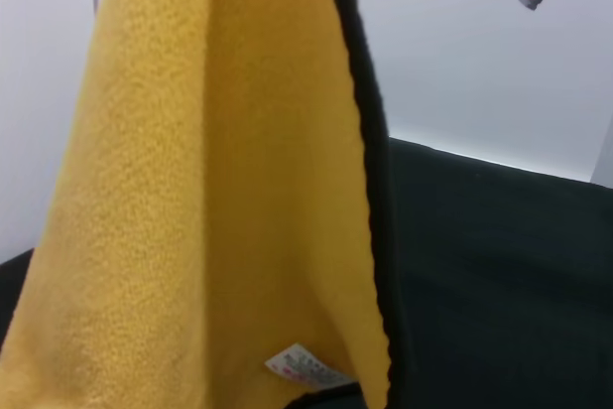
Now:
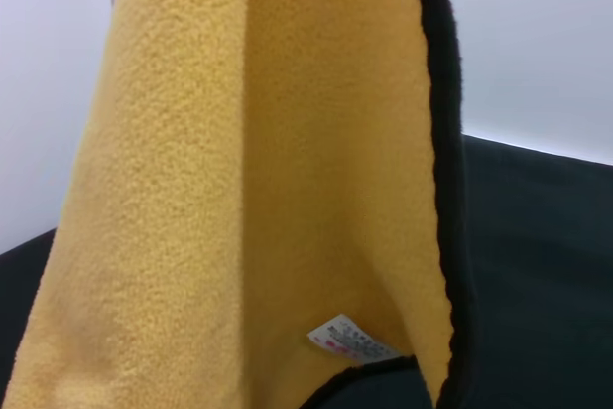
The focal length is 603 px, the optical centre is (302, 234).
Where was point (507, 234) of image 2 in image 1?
[482, 251]
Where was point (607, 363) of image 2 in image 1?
[575, 379]
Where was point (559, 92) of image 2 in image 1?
[536, 112]
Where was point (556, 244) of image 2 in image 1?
[530, 261]
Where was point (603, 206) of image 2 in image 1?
[577, 224]
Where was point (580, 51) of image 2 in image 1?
[556, 71]
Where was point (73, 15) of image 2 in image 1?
[59, 40]
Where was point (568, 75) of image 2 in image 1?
[545, 95]
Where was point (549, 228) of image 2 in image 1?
[523, 245]
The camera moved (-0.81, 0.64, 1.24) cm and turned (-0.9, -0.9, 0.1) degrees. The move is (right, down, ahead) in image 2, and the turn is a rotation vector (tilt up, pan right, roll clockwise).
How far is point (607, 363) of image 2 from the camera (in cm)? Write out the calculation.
In image 1: (575, 379)
Lens distortion: small
Without the rotation = (575, 379) rotated by (0.9, 0.9, -0.1) degrees = (586, 370)
Shift in x = 586 - 607 = -21 px
Pixels from centre = 586 - 302 = 284 px
Depth = (focal length × move right - pixels from centre × move ahead) / shift = (603 × (-0.81) - 284 × 1.24) / (-21) = (-488.43 - 352.16) / (-21) = -840.59 / (-21) = 40.0 cm
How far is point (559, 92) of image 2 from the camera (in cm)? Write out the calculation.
In image 1: (536, 112)
Lens distortion: small
Without the rotation = (536, 112) rotated by (0.9, 0.9, -0.1) degrees = (548, 101)
Shift in x = 548 - 559 = -11 px
Pixels from centre = 548 - 302 = 246 px
Depth = (focal length × move right - pixels from centre × move ahead) / shift = (603 × (-0.81) - 246 × 1.24) / (-11) = (-488.43 - 305.04) / (-11) = -793.47 / (-11) = 72.1 cm
